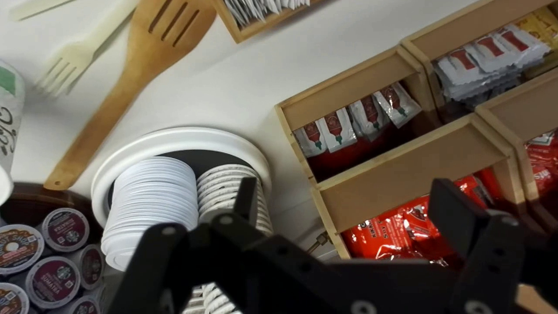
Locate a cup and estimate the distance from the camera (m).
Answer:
(10, 115), 0.250 m

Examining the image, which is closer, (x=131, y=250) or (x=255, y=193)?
(x=255, y=193)

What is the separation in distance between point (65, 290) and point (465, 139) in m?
0.43

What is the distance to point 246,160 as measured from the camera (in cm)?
39.5

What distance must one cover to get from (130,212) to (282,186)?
0.23m

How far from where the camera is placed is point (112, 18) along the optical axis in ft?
0.88

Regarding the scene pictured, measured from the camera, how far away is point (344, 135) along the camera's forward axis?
39.1cm

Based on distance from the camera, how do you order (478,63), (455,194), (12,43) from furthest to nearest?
(478,63) → (12,43) → (455,194)

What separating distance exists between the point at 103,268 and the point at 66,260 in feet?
0.16

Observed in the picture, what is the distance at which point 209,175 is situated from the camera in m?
0.40

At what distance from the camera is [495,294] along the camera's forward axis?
7.3cm

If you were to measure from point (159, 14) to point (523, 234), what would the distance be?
0.28 metres

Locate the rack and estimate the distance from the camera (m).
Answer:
(401, 191), 0.269 m

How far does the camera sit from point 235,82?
0.35 metres

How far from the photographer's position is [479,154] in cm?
26.4

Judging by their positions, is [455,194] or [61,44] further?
[61,44]

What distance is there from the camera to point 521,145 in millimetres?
252

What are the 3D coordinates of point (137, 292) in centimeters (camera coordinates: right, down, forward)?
(-3.7, 3.5, 8.3)

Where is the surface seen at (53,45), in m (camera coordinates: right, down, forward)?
(-0.194, -0.096, 0.273)
